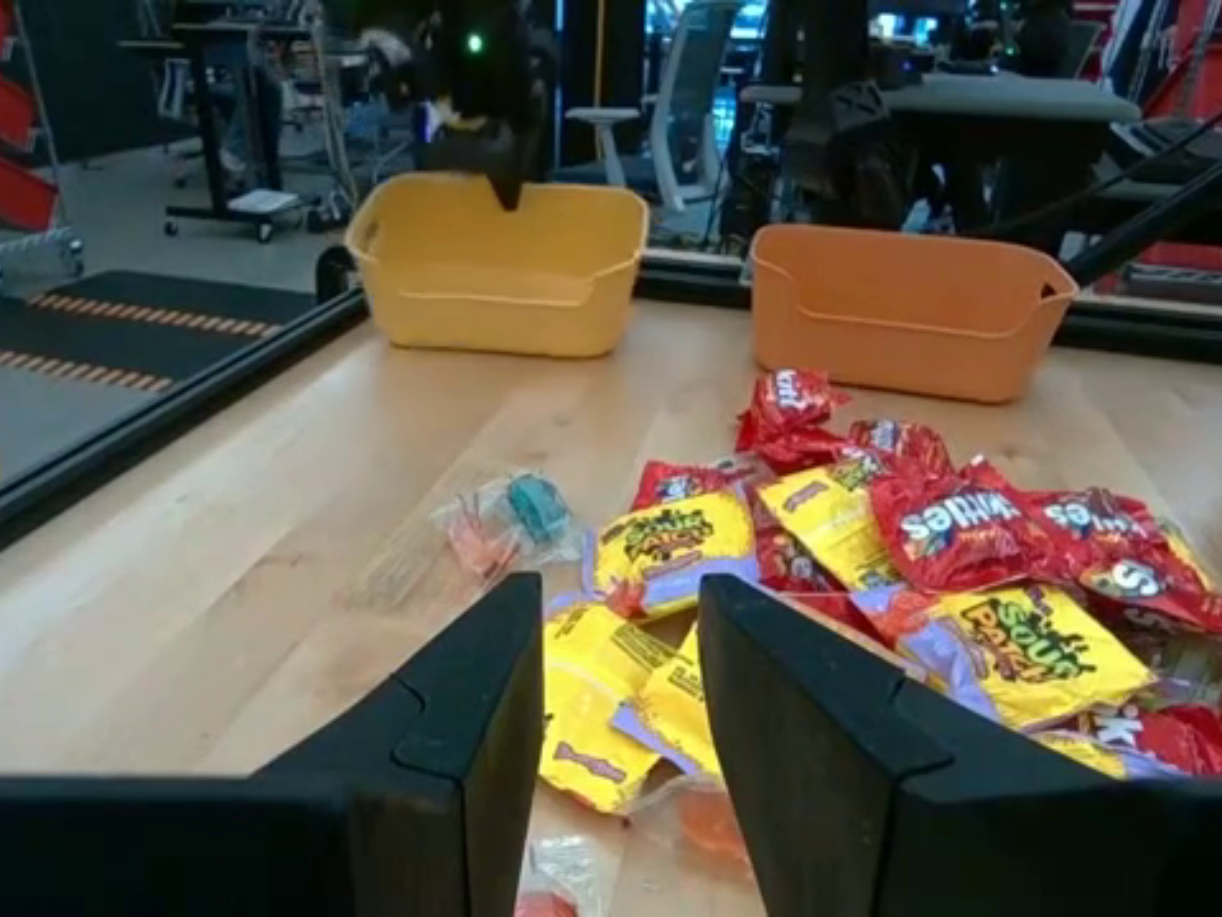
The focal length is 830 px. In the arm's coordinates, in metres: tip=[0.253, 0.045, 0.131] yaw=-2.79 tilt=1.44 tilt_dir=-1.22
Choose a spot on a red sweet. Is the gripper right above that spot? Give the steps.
Red sweet: pixel (968, 533)
Going straight down, the gripper lands: below the picture
Gap right in the picture ≈ 0.147 m
Gap up in the picture ≈ 0.179 m
Picture right, in the arm's axes = (cos(yaw), sin(yaw)) = (cos(-2.79), sin(-2.79)) = (-0.939, -0.344)
Picture up, in the arm's axes = (-sin(yaw), cos(yaw)) = (0.344, -0.939)
Move = gap right · picture right + gap up · picture up = 0.147 · (-0.939, -0.344) + 0.179 · (0.344, -0.939) = (-0.076, -0.219) m
Goal = tip + move = (0.253, 0.045) + (-0.076, -0.219) = (0.177, -0.174) m
Length of the move = √((-0.076)² + (-0.219)²) = 0.232 m
Lined up (within 0.02 m)? 0.232 ≥ 0.02, so no
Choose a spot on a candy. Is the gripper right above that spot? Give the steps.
Candy: pixel (599, 653)
Going straight down, the gripper lands: below the picture
Gap right in the picture ≈ 0.006 m
Gap up in the picture ≈ 0.146 m
Picture right, in the arm's axes = (cos(yaw), sin(yaw)) = (cos(-2.79), sin(-2.79)) = (-0.939, -0.344)
Picture up, in the arm's axes = (-sin(yaw), cos(yaw)) = (0.344, -0.939)
Move = gap right · picture right + gap up · picture up = 0.006 · (-0.939, -0.344) + 0.146 · (0.344, -0.939) = (0.045, -0.139) m
Goal = tip + move = (0.253, 0.045) + (0.045, -0.139) = (0.298, -0.094) m
Length of the move = √(0.045² + (-0.139)²) = 0.146 m
Lined up (within 0.02 m)? 0.146 ≥ 0.02, so no
